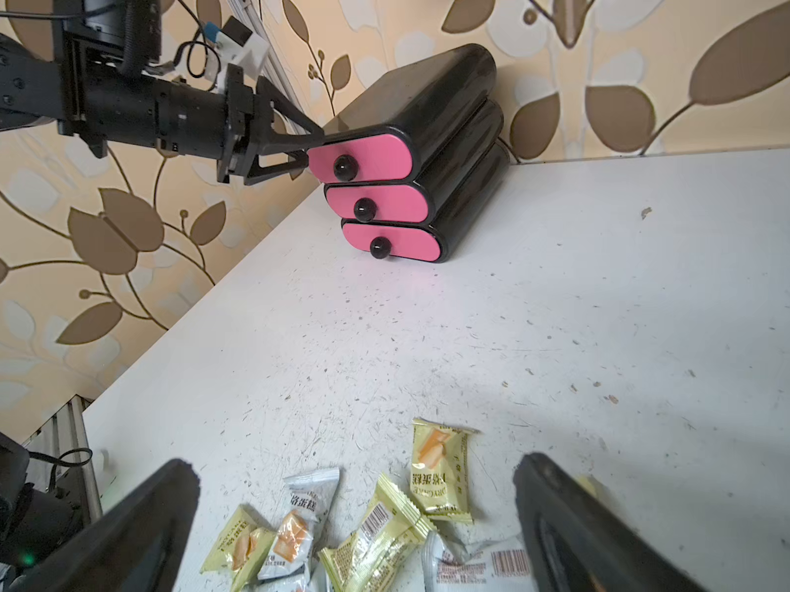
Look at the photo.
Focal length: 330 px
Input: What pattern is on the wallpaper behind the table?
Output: The wallpaper has a pattern of brown and white leaves on thin branches over a cream background.
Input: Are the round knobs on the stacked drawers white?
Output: No, they are black.
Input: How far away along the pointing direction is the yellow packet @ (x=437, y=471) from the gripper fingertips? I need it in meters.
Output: Around 0.111 meters
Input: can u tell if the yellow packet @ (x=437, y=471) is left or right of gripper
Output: Right
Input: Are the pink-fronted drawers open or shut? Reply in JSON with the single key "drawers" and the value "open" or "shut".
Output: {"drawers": "shut"}
